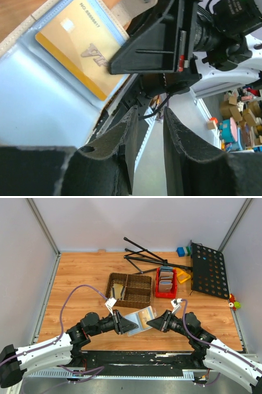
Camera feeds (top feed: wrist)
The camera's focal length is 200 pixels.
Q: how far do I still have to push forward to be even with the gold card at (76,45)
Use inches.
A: 2.0 inches along the approach axis.
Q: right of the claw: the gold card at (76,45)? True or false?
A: False.
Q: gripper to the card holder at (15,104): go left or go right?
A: From what I can see, left.
